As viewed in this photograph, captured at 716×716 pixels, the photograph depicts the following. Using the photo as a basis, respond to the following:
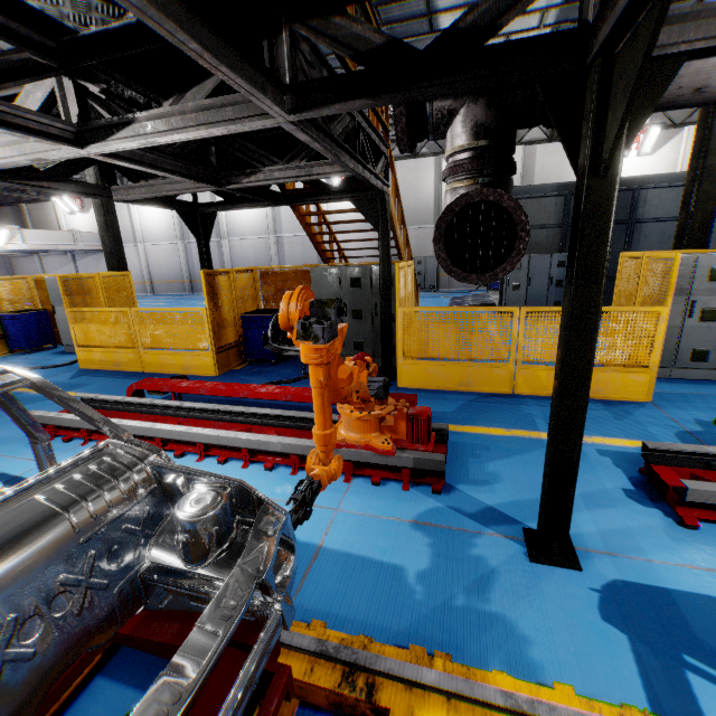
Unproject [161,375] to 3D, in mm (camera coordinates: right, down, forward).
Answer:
(-4422, 391, 8062)

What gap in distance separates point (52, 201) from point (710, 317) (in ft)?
139

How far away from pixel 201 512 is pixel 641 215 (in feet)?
50.5

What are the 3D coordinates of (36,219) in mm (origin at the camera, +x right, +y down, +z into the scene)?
(-28413, -12205, 31625)

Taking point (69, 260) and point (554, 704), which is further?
point (69, 260)

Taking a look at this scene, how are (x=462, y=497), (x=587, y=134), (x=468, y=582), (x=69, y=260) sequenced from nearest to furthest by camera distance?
(x=587, y=134) → (x=468, y=582) → (x=462, y=497) → (x=69, y=260)

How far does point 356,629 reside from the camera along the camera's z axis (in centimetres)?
239

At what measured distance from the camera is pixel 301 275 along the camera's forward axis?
8.80m

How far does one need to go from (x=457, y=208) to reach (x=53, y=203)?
134 ft

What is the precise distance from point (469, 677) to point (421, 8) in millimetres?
14516

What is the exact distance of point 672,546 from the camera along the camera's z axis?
2936 mm

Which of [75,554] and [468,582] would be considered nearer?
[75,554]

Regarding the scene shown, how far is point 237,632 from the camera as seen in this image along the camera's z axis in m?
1.93

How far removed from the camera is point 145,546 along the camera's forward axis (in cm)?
210

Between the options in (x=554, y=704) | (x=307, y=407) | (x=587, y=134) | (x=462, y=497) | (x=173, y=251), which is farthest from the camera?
(x=173, y=251)

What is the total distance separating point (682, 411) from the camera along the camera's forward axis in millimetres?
5281

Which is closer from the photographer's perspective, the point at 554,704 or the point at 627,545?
the point at 554,704

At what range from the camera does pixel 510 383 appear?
6148mm

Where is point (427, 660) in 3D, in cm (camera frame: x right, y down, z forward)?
(39, 168, 199)

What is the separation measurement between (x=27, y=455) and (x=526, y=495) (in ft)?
20.5

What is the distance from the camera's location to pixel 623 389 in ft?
18.7

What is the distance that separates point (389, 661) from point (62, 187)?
655 cm

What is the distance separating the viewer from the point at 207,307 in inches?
293
